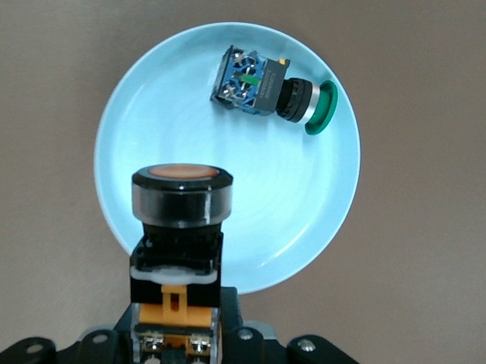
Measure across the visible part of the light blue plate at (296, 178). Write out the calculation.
Real span ≈ 18.2 cm
Edges: (106, 107), (353, 195)
Span in pixels = sqrt((353 - 106)^2 + (195 - 107)^2) = 262 px
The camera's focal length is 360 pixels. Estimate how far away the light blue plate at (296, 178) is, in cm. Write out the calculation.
Distance = focal length * real span / span in pixels = 360 * 18.2 / 262 = 25.0 cm
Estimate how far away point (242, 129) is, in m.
0.250
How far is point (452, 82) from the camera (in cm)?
28.1
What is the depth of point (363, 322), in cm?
29.5
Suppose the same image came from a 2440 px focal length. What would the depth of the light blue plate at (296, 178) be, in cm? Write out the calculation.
Distance = focal length * real span / span in pixels = 2440 * 18.2 / 262 = 169.5 cm
